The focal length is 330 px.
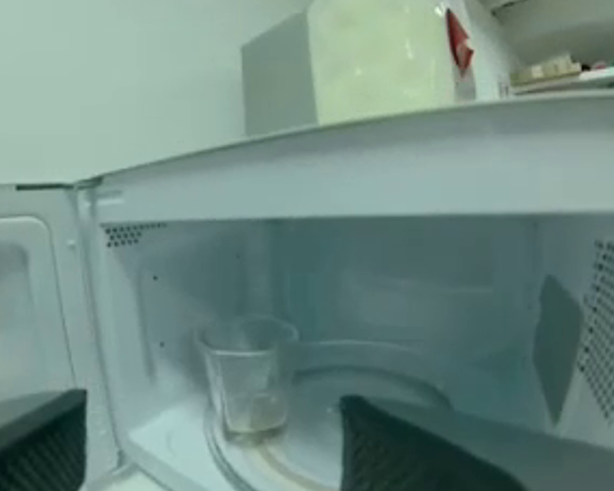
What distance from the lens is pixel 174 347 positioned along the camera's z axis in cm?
27.5

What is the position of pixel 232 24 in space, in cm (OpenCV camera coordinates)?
(-22.1, -76.4, 97.3)

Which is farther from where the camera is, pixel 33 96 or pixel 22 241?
pixel 33 96

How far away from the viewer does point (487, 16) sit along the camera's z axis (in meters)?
2.699

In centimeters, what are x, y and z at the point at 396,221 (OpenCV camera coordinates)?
(10.2, -2.6, 37.7)

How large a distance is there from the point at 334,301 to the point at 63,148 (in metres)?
0.782

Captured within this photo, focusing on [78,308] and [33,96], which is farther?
[33,96]

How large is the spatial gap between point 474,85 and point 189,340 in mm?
1013

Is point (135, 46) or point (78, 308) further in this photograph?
point (135, 46)

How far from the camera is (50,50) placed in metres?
0.615

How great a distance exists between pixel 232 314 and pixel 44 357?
0.725 ft

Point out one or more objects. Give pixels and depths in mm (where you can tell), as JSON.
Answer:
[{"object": "round turntable", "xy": [288, 461], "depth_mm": 215}, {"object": "clear glass cup", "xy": [245, 379]}]

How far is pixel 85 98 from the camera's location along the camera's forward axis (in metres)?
0.696

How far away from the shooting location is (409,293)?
1.211 ft

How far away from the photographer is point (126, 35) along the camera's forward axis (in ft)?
2.456

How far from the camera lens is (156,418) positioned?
0.806ft

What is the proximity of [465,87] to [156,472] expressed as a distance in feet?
3.276

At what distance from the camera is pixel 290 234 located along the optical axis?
43.7cm
